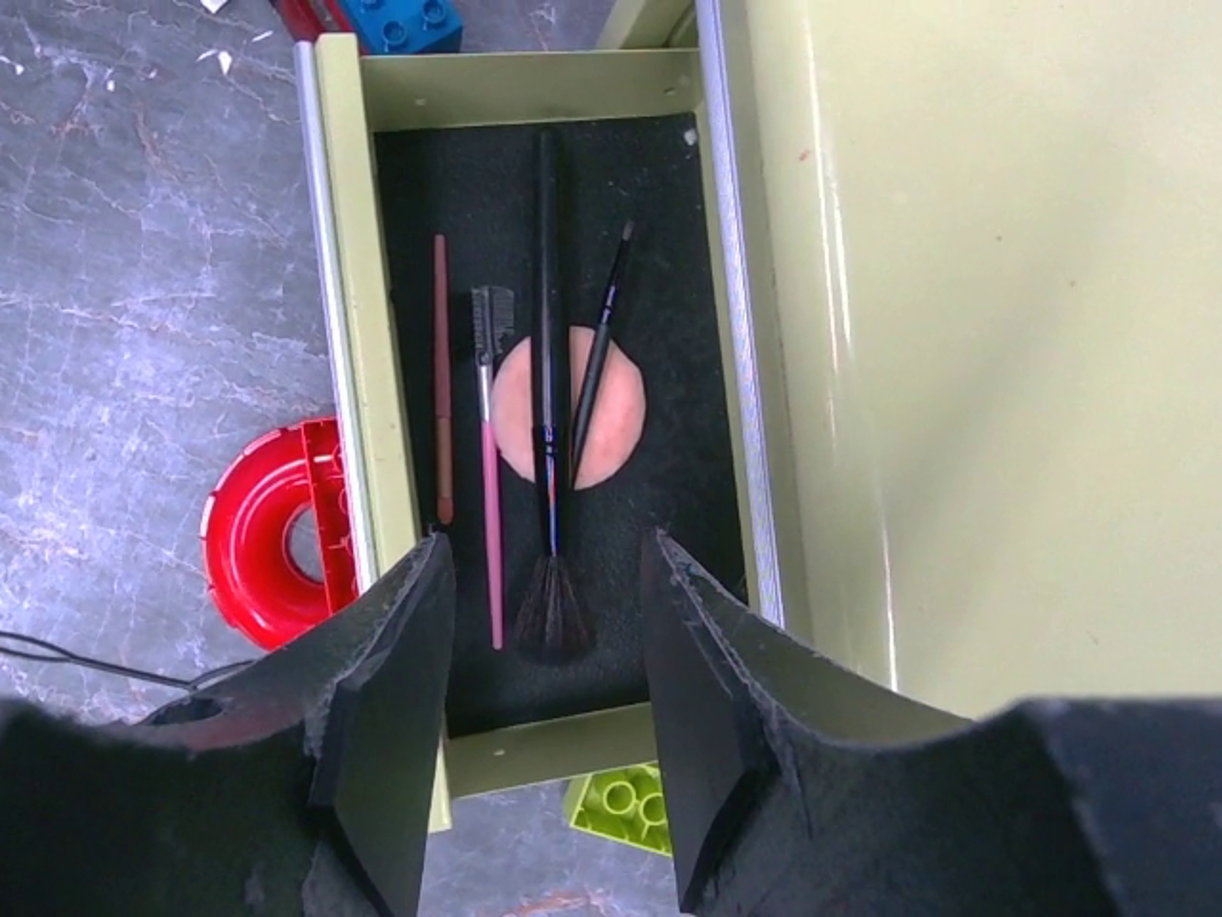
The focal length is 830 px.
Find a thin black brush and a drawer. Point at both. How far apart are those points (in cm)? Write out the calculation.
Thin black brush: pixel (550, 621), depth: about 31.4 cm
Drawer: pixel (394, 106), depth: about 28.4 cm
Gap across the image: about 19.1 cm
Depth gap = 31.4 - 28.4 = 3.0 cm
Distance = sqrt(gap across the image^2 + depth gap^2) = sqrt(19.1^2 + 3.0^2) = 19.3 cm
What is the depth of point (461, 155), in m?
0.307
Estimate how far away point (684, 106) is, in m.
0.314
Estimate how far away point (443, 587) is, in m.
0.124
